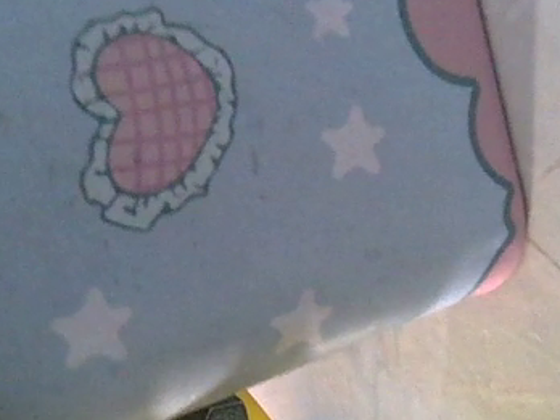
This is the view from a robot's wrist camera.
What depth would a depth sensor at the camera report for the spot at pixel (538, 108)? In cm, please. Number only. 6.6
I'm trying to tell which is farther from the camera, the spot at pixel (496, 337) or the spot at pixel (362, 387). spot at pixel (362, 387)
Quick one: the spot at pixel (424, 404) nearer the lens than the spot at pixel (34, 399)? nope
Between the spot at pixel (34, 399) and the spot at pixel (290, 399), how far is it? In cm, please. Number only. 13.4
